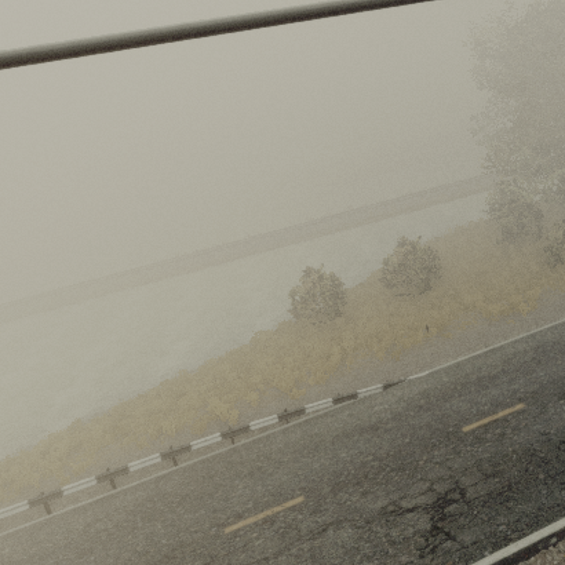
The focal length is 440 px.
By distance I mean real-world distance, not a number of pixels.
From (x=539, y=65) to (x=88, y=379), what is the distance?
31880mm

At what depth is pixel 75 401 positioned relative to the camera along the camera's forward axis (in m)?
24.8

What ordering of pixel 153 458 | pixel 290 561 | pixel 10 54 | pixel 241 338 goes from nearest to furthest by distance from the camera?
pixel 10 54 < pixel 290 561 < pixel 153 458 < pixel 241 338

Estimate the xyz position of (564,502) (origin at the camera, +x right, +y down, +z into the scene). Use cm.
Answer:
(687, 528, 1073)

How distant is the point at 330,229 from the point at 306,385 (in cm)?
2761

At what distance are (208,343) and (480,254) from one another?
17.6 m

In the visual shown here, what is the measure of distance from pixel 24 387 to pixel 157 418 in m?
13.7

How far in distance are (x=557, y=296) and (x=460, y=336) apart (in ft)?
18.2

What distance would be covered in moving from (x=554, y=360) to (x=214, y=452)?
1255 centimetres

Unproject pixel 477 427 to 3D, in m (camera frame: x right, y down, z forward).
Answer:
(6.05, 4.41, 13.62)

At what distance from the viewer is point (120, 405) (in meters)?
21.1

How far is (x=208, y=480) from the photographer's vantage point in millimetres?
15200

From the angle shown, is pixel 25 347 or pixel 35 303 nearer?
pixel 25 347

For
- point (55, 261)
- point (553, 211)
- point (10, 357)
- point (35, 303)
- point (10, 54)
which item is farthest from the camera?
point (55, 261)

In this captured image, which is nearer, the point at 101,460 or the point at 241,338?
the point at 101,460

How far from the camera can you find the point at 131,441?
18892 millimetres

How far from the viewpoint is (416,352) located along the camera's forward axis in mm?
19051

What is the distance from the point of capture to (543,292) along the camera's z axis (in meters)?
20.8

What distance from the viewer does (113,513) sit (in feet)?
49.7

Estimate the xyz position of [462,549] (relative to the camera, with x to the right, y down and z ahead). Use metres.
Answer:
(4.19, 6.05, 10.55)

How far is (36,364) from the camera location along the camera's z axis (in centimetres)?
3193

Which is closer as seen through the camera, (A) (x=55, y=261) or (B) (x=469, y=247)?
(B) (x=469, y=247)
